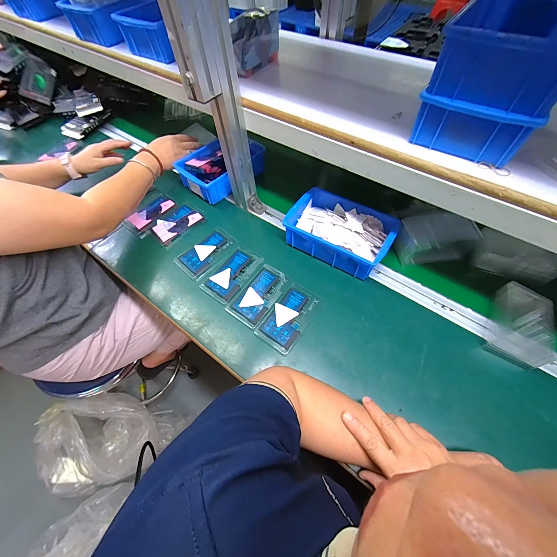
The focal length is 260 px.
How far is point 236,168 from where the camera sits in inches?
21.11

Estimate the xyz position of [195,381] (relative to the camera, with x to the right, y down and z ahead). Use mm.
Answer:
(-351, 437, 1104)

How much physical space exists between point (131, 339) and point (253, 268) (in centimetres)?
38.2

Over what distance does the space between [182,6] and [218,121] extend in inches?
6.37

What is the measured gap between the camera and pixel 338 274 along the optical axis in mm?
520

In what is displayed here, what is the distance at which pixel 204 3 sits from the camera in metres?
0.334

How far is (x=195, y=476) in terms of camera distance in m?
0.138

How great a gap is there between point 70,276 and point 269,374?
0.477 m

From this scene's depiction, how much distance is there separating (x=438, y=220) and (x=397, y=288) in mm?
153

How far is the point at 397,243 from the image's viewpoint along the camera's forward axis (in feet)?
1.749

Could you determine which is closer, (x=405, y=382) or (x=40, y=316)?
(x=405, y=382)

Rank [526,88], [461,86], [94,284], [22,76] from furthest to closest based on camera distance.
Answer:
[22,76]
[94,284]
[461,86]
[526,88]

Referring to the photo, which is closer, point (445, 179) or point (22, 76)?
point (445, 179)

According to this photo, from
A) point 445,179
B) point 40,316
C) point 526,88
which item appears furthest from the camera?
point 40,316

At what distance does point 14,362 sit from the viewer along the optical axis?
52.6 centimetres

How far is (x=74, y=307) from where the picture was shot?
542 mm

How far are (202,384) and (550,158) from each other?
118.8cm

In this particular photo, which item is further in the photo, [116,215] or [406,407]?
[116,215]

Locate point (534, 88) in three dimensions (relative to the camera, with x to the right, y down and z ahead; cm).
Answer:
(25.3, -18.8, 25.9)

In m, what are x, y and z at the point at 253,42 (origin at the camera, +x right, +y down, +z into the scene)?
(-0.044, -0.417, 0.462)

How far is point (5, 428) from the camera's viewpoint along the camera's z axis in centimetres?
105.5

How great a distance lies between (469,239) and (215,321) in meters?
0.497

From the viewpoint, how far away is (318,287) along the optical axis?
0.503 m
